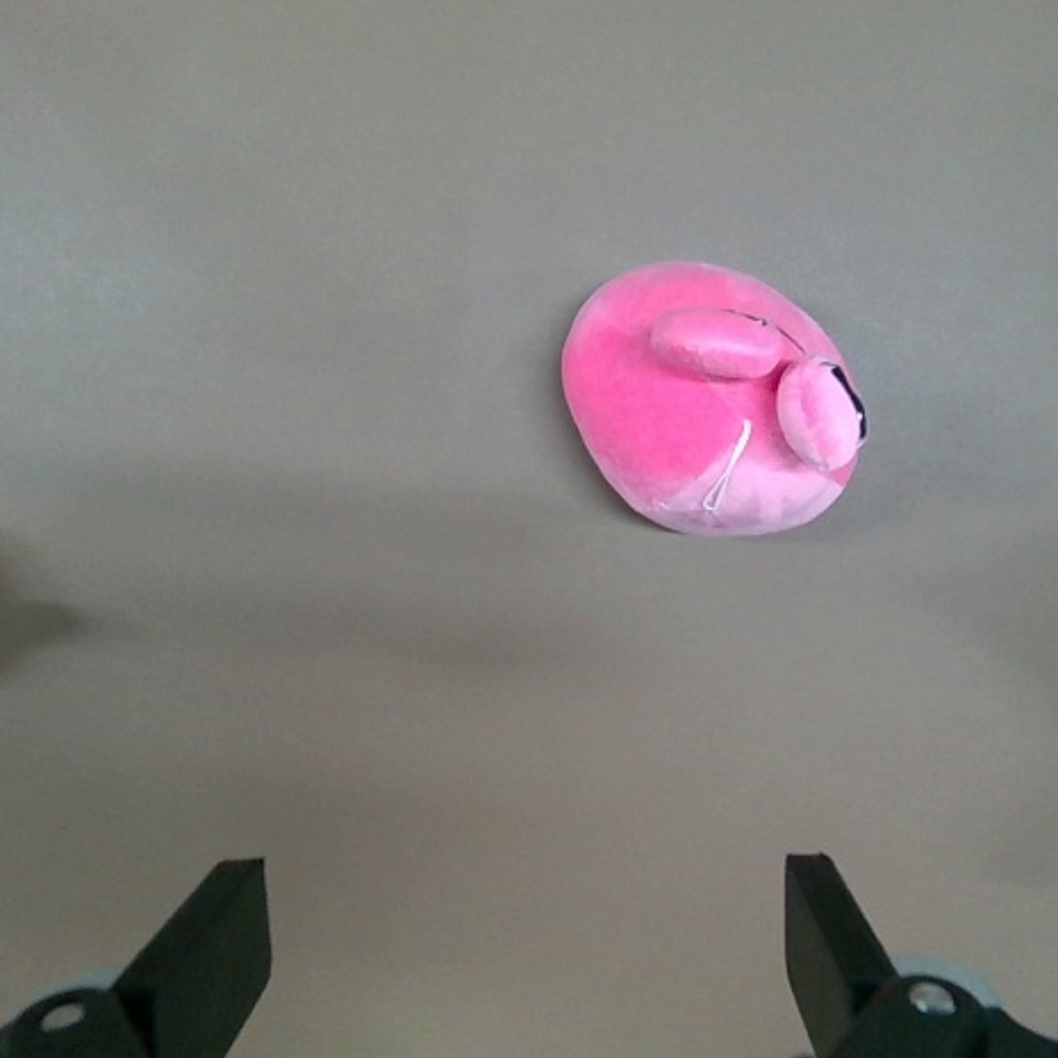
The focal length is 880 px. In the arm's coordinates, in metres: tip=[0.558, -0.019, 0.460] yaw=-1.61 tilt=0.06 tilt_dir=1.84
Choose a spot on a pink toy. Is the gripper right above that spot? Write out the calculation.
Pink toy: pixel (713, 403)
Spot straight below the gripper: (600, 547)
Error right in the picture ~ 0.063 m
Error up in the picture ~ 0.095 m
Picture right, in the arm's axes = (cos(yaw), sin(yaw)) = (cos(-1.61), sin(-1.61)) = (-0.039, -0.999)
Picture up, in the arm's axes = (-sin(yaw), cos(yaw)) = (0.999, -0.039)
Move = error right * picture right + error up * picture up = 0.063 * (-0.039, -0.999) + 0.095 * (0.999, -0.039) = (0.092, -0.067) m
Target = tip + move = (0.558, -0.019) + (0.092, -0.067) = (0.650, -0.086) m
Distance to move = sqrt(0.092**2 + (-0.067)**2) = 0.114 m
Lined up (within 0.02 m)? 0.114 >= 0.02, so no
